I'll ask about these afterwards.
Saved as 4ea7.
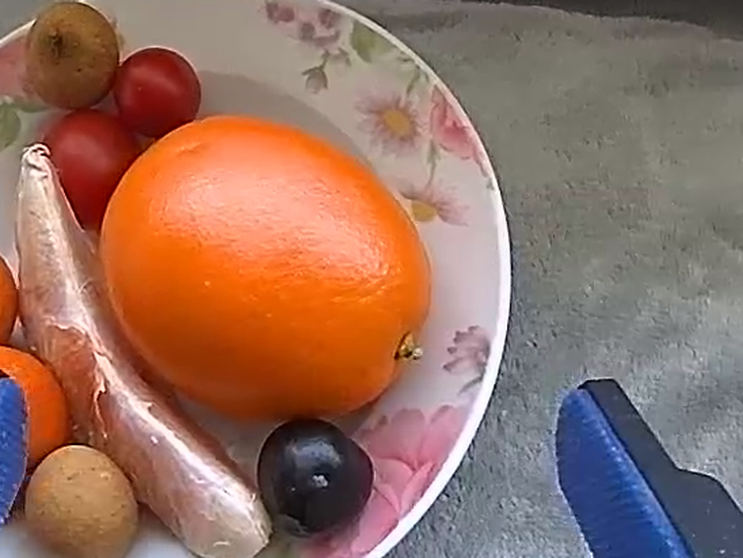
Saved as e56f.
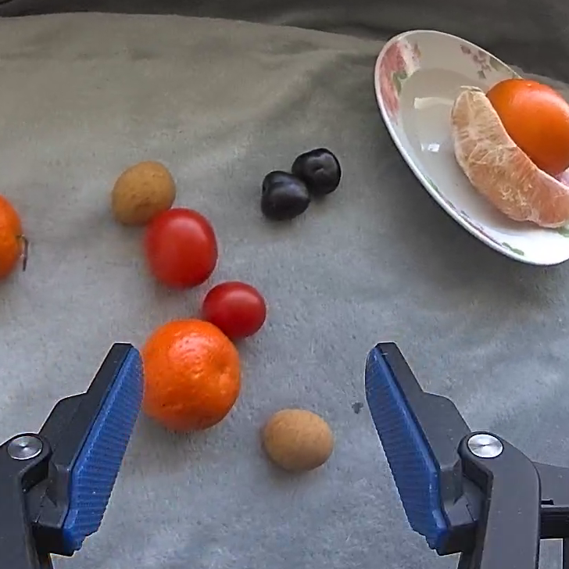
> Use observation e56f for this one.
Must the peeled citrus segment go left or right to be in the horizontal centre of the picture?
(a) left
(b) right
a
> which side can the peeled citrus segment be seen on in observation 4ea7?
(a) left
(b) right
a
